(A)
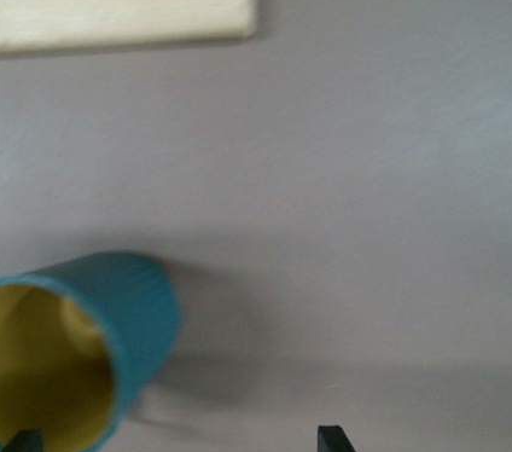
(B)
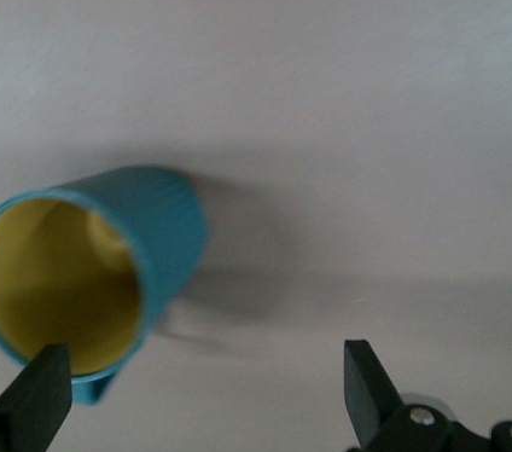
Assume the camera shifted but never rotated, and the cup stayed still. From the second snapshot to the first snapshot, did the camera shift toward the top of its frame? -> yes
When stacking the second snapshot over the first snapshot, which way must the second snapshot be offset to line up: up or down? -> down
